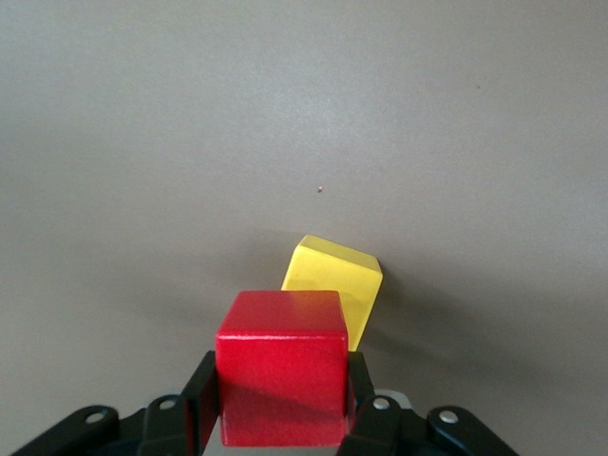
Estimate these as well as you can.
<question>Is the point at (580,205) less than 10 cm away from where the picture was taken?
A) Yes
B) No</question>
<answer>B</answer>
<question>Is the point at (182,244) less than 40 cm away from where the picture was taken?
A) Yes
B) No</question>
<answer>A</answer>
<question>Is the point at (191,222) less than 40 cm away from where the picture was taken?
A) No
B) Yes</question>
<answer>B</answer>
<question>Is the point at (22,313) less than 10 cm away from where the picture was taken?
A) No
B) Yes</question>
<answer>A</answer>
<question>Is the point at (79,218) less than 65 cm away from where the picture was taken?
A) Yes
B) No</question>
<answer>A</answer>
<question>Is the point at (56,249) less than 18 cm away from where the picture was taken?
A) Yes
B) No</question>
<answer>B</answer>
